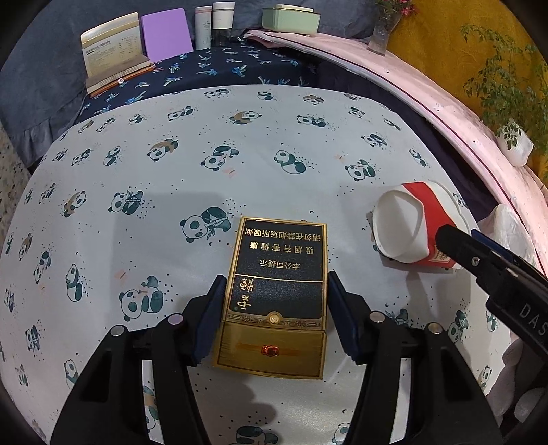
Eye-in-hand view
- Tell me the distance from the viewpoint to pixel (160,90). Tell me briefly.
- Along the camera's viewing axis, pixel (160,90) is 33.8 cm out.
- Could you estimate how far pixel (357,64) is from the camera? Tell me briefly.
- The image puts pixel (357,64) at a depth of 37.8 cm.
- how far is it pixel (411,296) to pixel (239,309)
Answer in a sentence.
- A straight line from pixel (411,296) to pixel (239,309) would be 12.7 cm long.
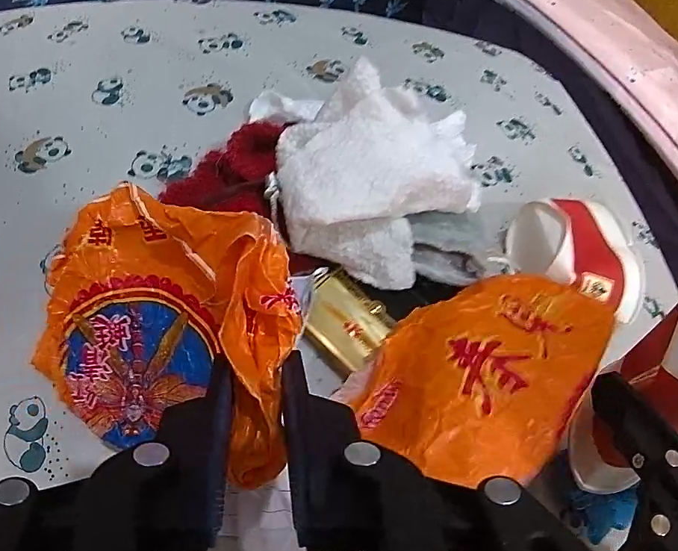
- Tell me the distance from the viewpoint to pixel (347,123). Tell me briefly.
- Along the camera's viewing axis, pixel (347,123) is 19.9 cm out.
- Could you estimate how far pixel (54,246) is from the camera? Tell me briefly.
- The image puts pixel (54,246) at a depth of 20.1 cm.
- how far is it pixel (278,116) to pixel (54,246)
Answer in a sentence.
- A straight line from pixel (278,116) to pixel (54,246) would be 16.3 cm long.
